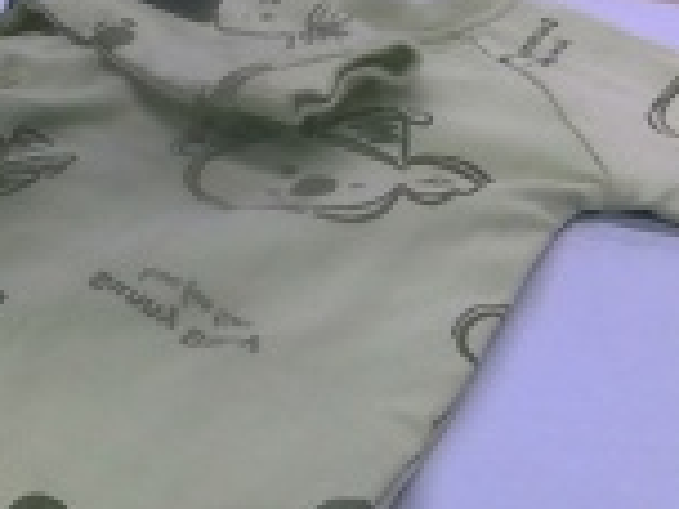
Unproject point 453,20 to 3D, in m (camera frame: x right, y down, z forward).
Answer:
(0.040, -0.087, 0.375)

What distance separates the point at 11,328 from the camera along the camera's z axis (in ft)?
0.74

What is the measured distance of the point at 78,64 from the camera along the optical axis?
331mm

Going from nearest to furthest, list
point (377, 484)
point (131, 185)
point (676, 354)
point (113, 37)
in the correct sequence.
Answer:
point (377, 484)
point (676, 354)
point (131, 185)
point (113, 37)

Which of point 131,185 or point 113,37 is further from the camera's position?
point 113,37

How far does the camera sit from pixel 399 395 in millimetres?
214

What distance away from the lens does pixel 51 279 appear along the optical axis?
0.24 m

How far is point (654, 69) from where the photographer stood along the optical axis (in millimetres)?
356

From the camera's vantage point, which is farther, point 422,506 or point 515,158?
point 515,158

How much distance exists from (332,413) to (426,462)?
21mm

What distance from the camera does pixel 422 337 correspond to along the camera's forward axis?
0.23m

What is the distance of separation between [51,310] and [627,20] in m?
0.27

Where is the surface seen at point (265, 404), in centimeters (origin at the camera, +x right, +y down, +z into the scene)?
(-1.6, 3.2, 20.9)

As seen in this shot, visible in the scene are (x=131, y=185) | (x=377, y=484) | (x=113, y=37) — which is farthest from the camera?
(x=113, y=37)

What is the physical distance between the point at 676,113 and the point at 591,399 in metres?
0.14

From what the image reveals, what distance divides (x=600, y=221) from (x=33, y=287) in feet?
0.51

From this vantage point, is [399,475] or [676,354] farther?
[676,354]

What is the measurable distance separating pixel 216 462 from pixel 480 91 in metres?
0.18

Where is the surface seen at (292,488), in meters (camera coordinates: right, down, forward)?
(-0.010, 0.045, 0.186)

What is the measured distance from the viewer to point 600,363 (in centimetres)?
23.4

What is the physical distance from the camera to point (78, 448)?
0.20 m

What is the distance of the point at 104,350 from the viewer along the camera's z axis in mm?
221

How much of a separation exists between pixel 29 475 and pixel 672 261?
172 millimetres
